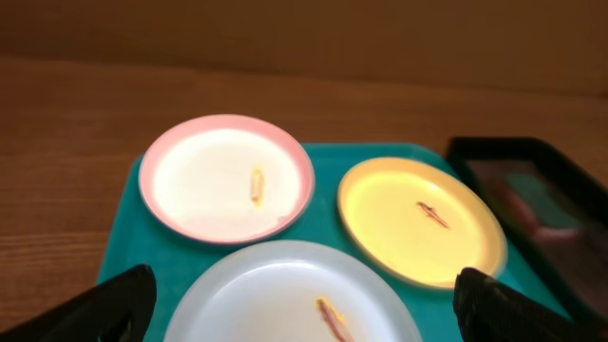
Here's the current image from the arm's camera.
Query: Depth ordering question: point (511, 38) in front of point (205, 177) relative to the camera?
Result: no
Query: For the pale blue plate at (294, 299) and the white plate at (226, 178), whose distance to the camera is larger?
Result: the white plate
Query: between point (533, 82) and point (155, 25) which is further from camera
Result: point (533, 82)
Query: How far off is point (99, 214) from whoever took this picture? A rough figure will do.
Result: 31 centimeters
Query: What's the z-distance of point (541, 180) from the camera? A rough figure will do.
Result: 47 centimeters
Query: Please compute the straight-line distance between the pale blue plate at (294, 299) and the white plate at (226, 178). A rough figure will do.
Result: 16 centimeters
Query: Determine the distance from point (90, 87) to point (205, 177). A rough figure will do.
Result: 28 centimeters
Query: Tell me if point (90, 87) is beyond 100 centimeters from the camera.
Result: no
